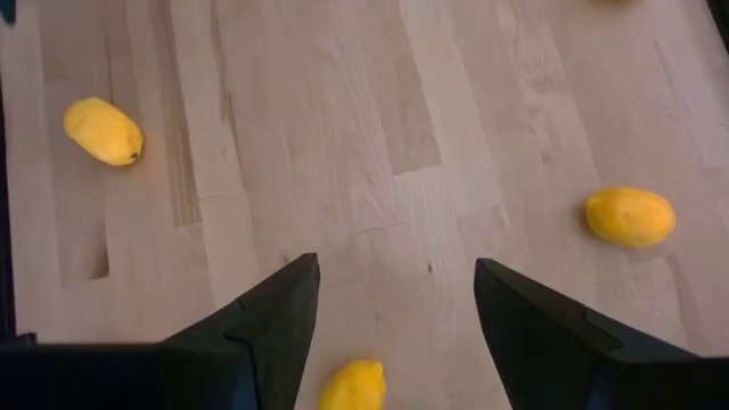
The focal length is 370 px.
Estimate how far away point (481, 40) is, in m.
0.369
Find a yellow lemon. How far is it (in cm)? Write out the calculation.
Position in the image: (99, 126)
Opposite edges: (87, 151), (121, 111)
Apparent span = sqrt((121 - 87)**2 + (151 - 111)**2) = 52 px
Real span ~ 4.6 cm
Depth = focal length * real span / apparent span = 370 * 4.6 / 52 = 32.7 cm
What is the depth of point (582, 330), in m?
0.065
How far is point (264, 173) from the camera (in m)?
0.354
